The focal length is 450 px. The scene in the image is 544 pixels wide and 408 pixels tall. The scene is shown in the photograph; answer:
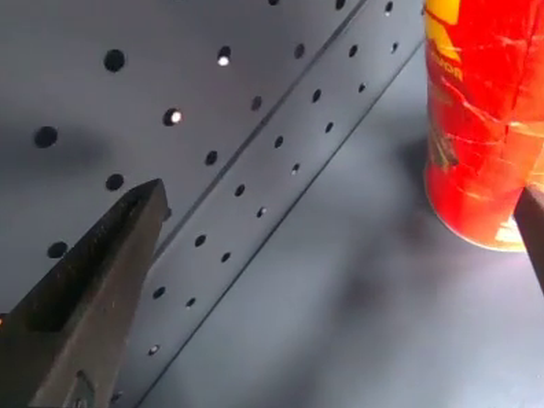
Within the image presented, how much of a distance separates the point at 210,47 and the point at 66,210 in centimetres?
6.0

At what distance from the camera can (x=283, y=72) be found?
16.1 centimetres

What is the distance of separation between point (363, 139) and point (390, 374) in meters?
0.11

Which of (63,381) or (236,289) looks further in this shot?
(236,289)

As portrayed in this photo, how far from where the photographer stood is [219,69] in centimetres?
13.9

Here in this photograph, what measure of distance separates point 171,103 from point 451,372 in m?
0.14

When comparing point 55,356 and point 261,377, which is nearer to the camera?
point 55,356

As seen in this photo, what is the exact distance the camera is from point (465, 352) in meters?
0.17

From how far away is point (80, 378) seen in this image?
0.267 feet

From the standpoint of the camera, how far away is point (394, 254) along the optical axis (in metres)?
0.19

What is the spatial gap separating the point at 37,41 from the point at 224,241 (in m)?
0.10

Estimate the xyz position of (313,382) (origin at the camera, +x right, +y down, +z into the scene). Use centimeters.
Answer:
(1.7, 7.2, 17.8)

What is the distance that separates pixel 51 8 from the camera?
0.323ft

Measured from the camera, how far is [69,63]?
4.18 inches

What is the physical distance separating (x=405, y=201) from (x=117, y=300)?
0.447 ft

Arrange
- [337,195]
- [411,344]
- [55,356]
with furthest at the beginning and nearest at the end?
[337,195], [411,344], [55,356]

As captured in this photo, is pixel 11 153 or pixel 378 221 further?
pixel 378 221

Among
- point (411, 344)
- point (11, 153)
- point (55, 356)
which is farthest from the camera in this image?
point (411, 344)

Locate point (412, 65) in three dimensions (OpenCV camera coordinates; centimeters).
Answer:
(7.1, -6.9, 22.6)

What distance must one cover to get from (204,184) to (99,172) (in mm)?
40

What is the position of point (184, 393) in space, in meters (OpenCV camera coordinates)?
(-0.036, 0.080, 0.191)

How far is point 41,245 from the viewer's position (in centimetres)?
12.2

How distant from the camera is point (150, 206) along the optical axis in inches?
4.58
